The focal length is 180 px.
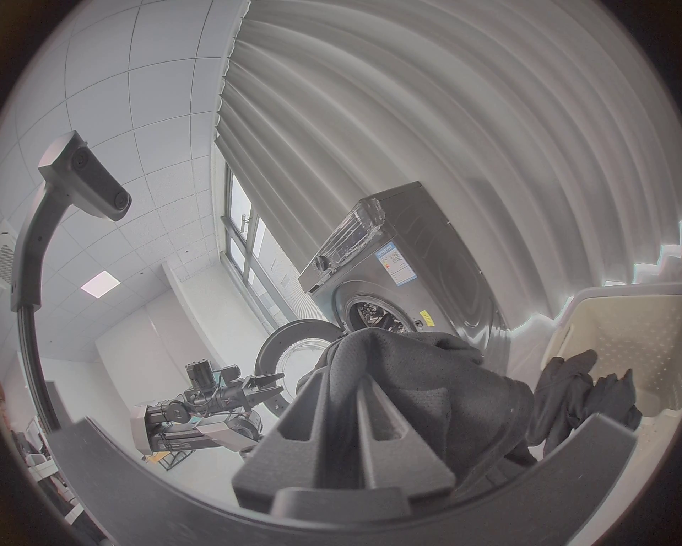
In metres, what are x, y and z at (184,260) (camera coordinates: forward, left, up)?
(3.013, 3.160, 0.245)

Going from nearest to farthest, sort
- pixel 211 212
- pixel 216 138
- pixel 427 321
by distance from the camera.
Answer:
pixel 427 321 < pixel 216 138 < pixel 211 212

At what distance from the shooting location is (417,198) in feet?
1.959

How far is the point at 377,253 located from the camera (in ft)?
1.573

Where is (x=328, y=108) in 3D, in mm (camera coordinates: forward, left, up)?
(759, 69, 856)

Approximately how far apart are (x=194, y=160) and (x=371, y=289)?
2.630 meters

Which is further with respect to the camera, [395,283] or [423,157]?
[423,157]

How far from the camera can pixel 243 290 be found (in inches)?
153.50

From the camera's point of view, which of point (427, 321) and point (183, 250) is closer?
point (427, 321)

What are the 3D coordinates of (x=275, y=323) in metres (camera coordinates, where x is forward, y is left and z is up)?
(3.942, 1.481, -1.134)

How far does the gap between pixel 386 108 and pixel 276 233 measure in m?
1.257

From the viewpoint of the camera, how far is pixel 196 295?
3.439m

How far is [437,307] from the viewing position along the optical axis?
16.95 inches

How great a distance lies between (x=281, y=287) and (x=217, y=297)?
77.68 inches

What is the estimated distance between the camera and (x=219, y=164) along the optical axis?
2001mm

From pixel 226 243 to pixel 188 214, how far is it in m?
1.436

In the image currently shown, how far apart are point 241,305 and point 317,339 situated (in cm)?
383.6

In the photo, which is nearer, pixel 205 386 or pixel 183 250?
pixel 205 386

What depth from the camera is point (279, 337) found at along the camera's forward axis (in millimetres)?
694

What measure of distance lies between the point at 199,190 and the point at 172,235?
947mm

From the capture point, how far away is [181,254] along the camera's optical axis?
2838 mm

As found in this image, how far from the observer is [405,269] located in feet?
1.459

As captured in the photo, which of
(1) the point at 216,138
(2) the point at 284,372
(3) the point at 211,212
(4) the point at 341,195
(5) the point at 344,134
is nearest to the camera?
(2) the point at 284,372
